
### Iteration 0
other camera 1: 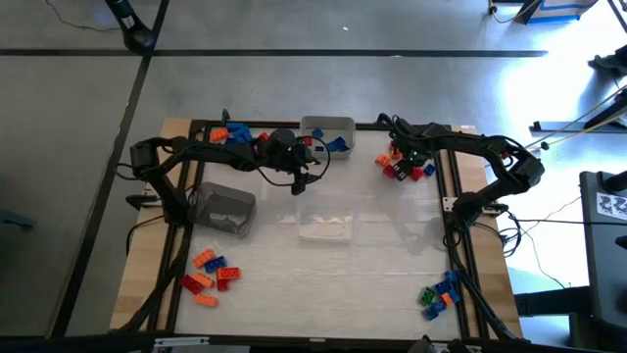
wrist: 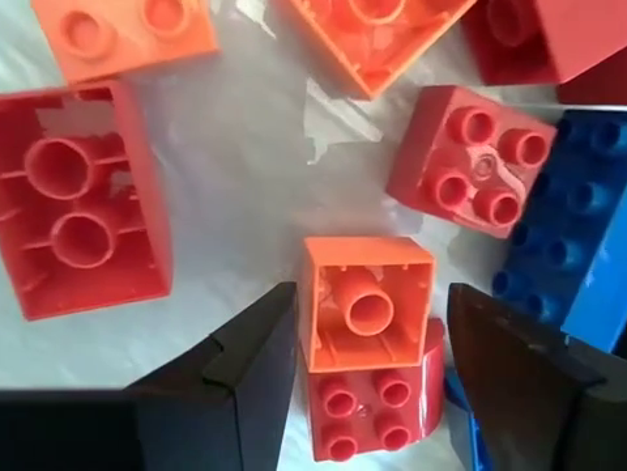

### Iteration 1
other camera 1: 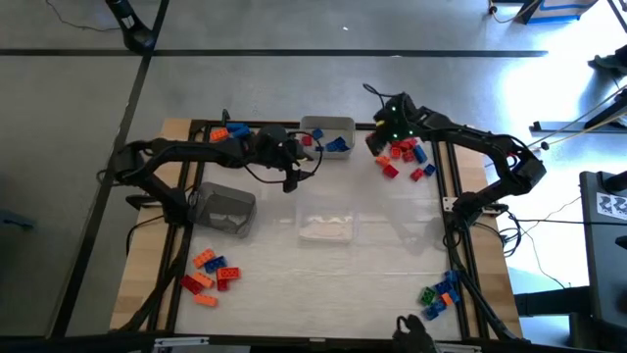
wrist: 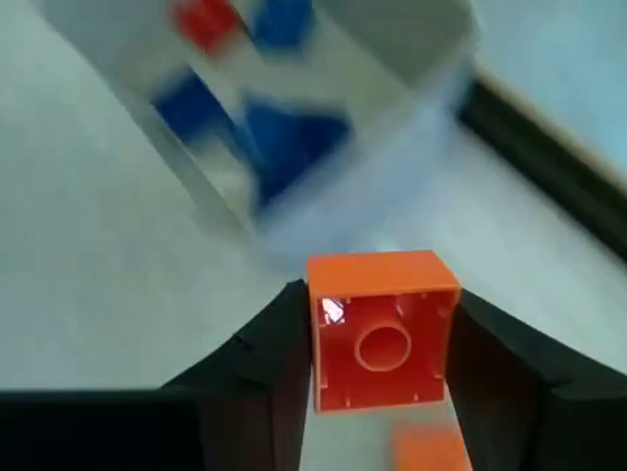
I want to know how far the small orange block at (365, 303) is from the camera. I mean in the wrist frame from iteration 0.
0.112 m
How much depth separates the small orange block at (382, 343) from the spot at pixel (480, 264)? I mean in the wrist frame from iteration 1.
0.120 m
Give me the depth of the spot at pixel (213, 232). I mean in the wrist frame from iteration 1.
0.249 m
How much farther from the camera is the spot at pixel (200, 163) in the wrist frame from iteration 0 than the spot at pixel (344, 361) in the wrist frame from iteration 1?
0.025 m
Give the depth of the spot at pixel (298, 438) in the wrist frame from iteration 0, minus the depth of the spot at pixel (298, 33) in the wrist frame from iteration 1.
-0.107 m
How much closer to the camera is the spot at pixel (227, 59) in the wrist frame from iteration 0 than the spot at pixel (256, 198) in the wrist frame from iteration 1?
0.127 m
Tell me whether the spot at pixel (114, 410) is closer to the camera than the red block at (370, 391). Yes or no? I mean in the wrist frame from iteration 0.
yes
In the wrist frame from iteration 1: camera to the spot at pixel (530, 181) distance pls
0.214 m
